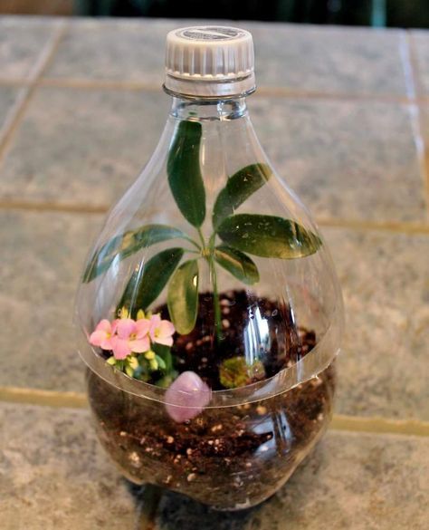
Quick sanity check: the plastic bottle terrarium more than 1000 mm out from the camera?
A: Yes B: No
B
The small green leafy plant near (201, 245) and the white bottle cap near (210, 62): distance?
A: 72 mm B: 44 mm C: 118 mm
A
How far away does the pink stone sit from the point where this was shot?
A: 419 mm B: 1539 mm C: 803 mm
A
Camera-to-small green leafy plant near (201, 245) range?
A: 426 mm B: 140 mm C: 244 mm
A
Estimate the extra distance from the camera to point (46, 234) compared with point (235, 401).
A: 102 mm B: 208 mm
B
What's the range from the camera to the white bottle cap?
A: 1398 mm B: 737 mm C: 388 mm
C
